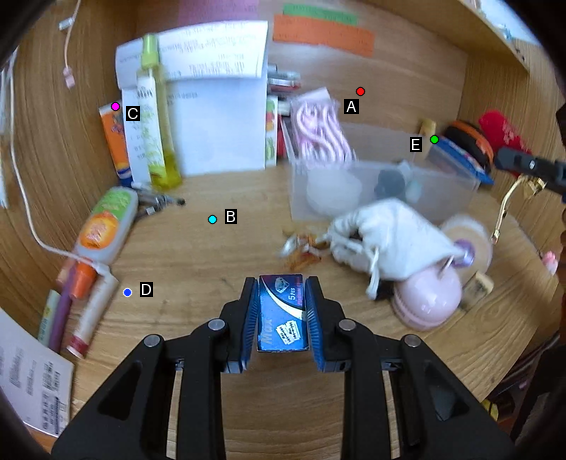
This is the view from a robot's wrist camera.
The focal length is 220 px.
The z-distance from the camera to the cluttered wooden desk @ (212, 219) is 23 centimeters.
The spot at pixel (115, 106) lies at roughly 20 centimeters from the camera.
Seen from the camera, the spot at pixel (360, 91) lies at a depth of 37 centimeters.
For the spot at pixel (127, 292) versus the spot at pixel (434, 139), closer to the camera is the spot at pixel (127, 292).
